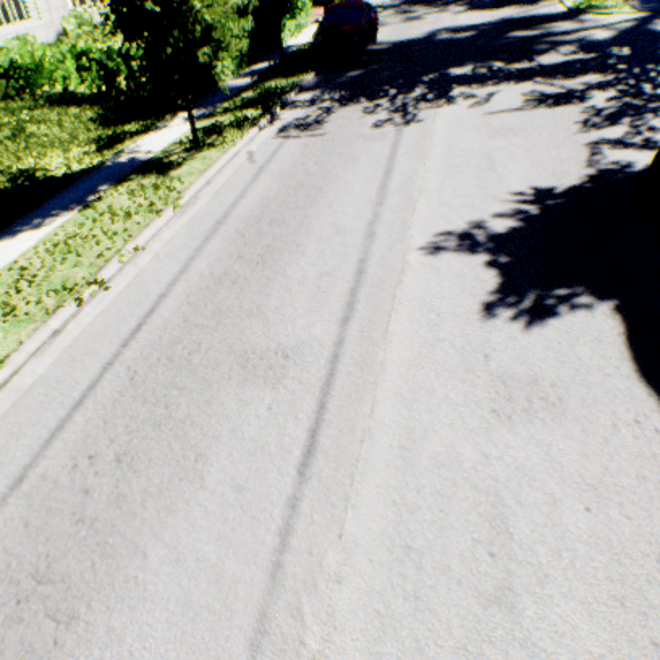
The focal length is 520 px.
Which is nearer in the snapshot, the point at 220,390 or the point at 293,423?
the point at 293,423

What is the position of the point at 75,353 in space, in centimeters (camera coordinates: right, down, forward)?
(-327, 30, 629)

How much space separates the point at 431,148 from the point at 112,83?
1155 centimetres

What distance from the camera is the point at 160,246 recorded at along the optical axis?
335 inches

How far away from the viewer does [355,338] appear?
615 centimetres

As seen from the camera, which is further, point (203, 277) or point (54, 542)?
point (203, 277)

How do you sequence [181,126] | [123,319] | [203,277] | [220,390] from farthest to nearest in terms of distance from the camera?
1. [181,126]
2. [203,277]
3. [123,319]
4. [220,390]

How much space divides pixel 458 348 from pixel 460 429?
1.18 metres

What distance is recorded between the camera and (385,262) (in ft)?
24.6

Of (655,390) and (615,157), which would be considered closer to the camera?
(655,390)

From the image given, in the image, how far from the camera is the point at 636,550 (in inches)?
158

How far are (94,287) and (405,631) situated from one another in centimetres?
616

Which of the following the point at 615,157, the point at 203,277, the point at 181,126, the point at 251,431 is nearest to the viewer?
the point at 251,431

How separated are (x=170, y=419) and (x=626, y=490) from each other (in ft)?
13.4

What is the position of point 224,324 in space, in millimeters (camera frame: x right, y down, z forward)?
(-1388, -77, 6560)

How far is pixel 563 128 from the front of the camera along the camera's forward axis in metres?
11.3

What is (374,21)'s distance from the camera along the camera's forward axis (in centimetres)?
2084

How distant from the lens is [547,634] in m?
3.57

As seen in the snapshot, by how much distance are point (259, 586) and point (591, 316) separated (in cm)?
466

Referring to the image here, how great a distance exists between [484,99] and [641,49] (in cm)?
595

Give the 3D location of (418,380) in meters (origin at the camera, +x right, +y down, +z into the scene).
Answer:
(0.89, 0.52, 5.52)

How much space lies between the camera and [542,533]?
163 inches

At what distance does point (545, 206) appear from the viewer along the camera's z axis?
335 inches
